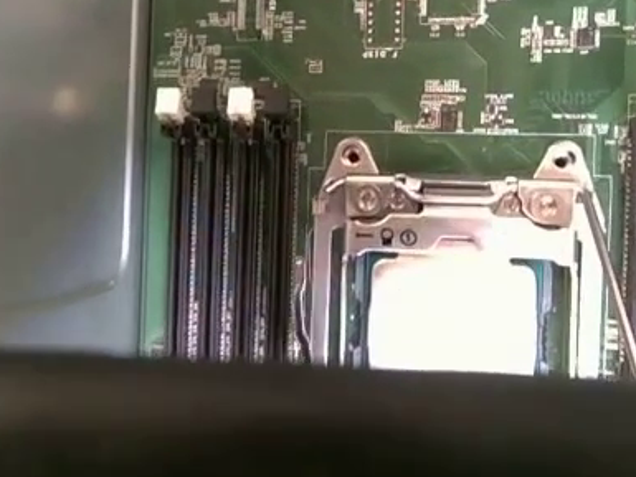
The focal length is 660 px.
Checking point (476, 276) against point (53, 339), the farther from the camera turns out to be point (476, 276).
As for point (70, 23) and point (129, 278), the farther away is point (129, 278).
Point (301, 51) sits 18.6 centimeters from the camera.
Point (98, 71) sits 16.7 centimeters from the camera.
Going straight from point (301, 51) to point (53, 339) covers 10.3 centimeters.
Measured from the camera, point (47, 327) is 14.8 centimeters away.
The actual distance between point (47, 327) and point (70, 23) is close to 7.4 centimeters.
